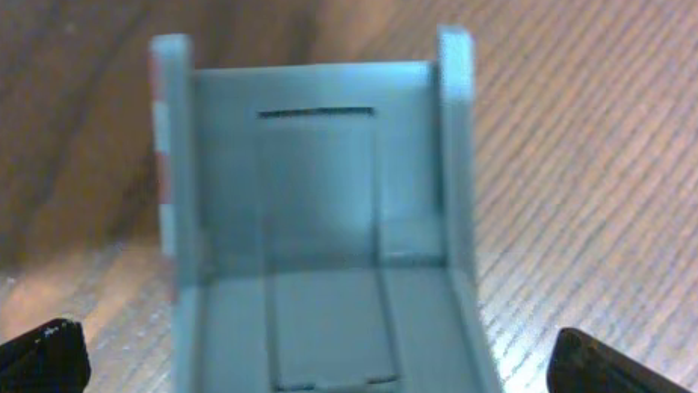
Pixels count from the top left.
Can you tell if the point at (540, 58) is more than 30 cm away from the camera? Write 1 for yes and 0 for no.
0
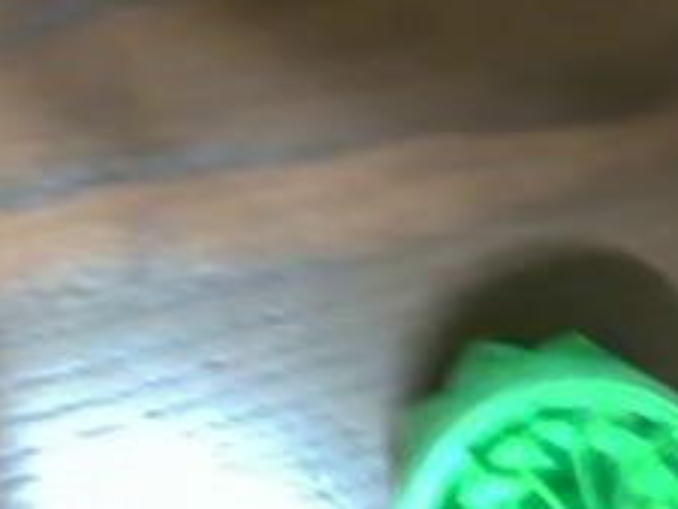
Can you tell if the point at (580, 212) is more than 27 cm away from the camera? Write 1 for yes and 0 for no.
0
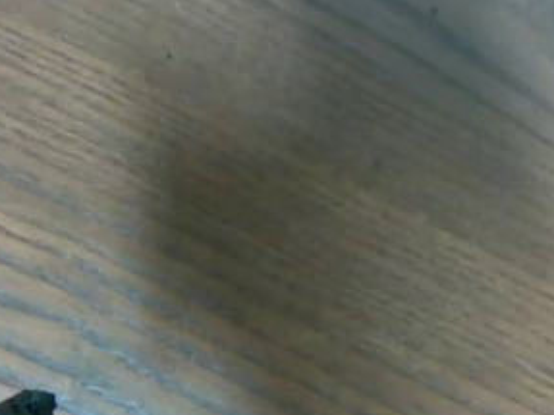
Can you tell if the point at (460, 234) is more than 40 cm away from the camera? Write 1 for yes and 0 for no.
0
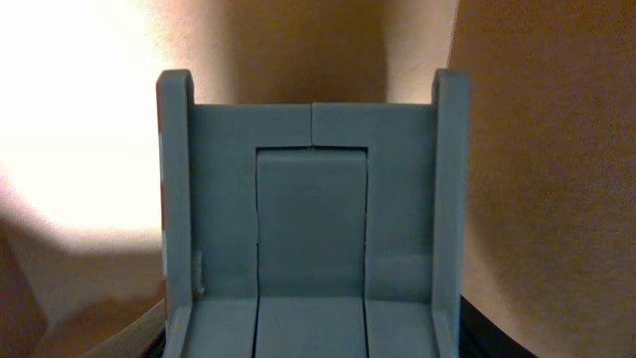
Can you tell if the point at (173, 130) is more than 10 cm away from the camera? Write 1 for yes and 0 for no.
0
